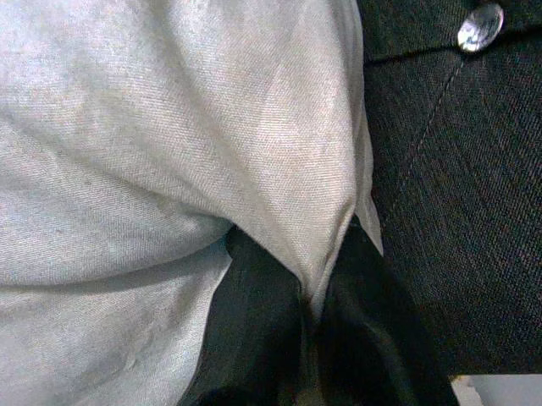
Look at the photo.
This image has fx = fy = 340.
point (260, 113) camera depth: 7 cm.
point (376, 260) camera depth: 6 cm.
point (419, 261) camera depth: 13 cm.
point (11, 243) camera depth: 7 cm.
